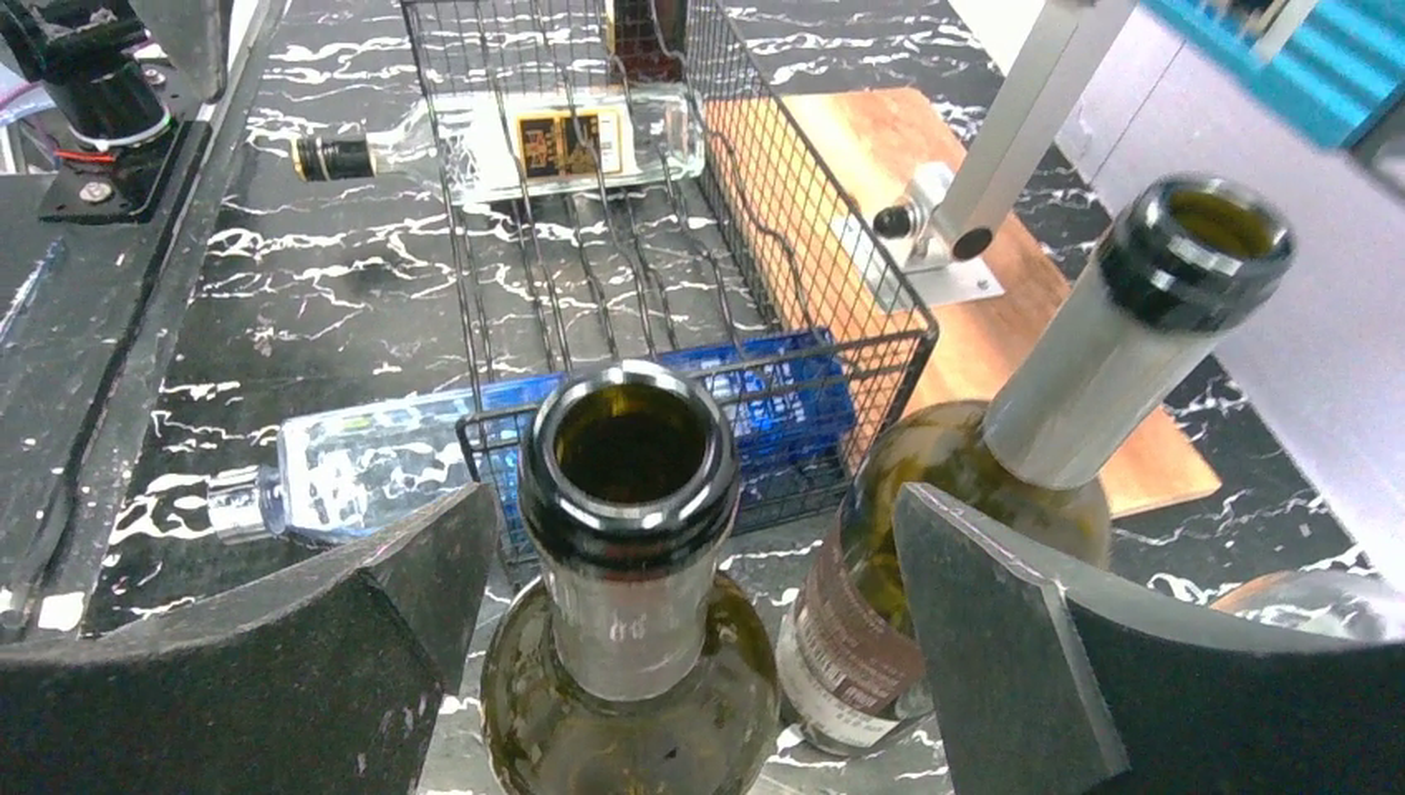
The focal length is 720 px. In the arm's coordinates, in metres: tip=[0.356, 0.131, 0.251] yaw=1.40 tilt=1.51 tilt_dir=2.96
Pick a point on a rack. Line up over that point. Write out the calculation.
Rack: at (675, 272)
Spot straight below the gripper: (648, 742)
Gap right in the image: about 0.010 m
Gap up in the image: about 0.315 m
Image right, in the arm's axes = (cos(yaw), sin(yaw)) = (cos(1.40), sin(1.40)) = (0.170, 0.985)
Image up, in the arm's axes = (-sin(yaw), cos(yaw)) = (-0.985, 0.170)
Move = gap right * image right + gap up * image up = 0.010 * (0.170, 0.985) + 0.315 * (-0.985, 0.170) = (-0.309, 0.063) m
Target = tip + move = (0.356, 0.131) + (-0.309, 0.063) = (0.047, 0.194) m
Distance to move = sqrt((-0.309)^2 + 0.063^2) = 0.315 m
Already lined up (within 0.02 m)? 0.315 >= 0.02, so no
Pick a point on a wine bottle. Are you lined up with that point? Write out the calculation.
Wine bottle: at (632, 131)
Spot straight below the gripper: (648, 742)
Gap right in the image: about -0.027 m
Gap up in the image: about 0.390 m
Image right, in the arm's axes = (cos(yaw), sin(yaw)) = (cos(1.40), sin(1.40)) = (0.170, 0.985)
Image up, in the arm's axes = (-sin(yaw), cos(yaw)) = (-0.985, 0.170)
Move = gap right * image right + gap up * image up = -0.027 * (0.170, 0.985) + 0.390 * (-0.985, 0.170) = (-0.389, 0.040) m
Target = tip + move = (0.356, 0.131) + (-0.389, 0.040) = (-0.033, 0.171) m
Distance to move = sqrt((-0.389)^2 + 0.040^2) = 0.391 m
Lined up (within 0.02 m)? 0.391 >= 0.02, so no
